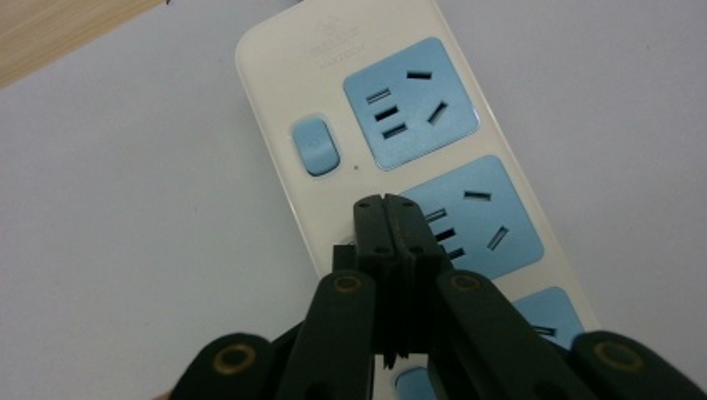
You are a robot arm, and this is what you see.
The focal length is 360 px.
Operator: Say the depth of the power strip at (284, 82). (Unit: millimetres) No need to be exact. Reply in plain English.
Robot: The depth is 121 millimetres.
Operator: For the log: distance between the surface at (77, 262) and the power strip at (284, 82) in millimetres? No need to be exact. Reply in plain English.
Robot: My estimate is 127 millimetres.
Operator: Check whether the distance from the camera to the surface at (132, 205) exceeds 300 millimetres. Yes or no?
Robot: No.
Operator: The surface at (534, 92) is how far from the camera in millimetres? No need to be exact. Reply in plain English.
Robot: Roughly 137 millimetres.
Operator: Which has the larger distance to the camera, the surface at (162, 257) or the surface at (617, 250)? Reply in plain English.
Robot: The more distant is the surface at (162, 257).
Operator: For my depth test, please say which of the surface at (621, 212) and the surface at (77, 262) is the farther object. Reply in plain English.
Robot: I think the surface at (77, 262).
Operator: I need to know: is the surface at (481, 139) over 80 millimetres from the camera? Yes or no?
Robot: Yes.
